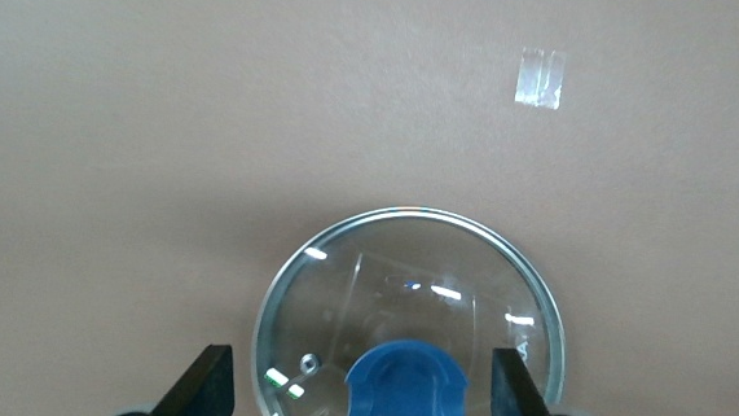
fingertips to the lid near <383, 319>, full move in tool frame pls right 0.4 cm; down 2.8 cm; forward 11.1 cm
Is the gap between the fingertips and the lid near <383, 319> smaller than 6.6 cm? no
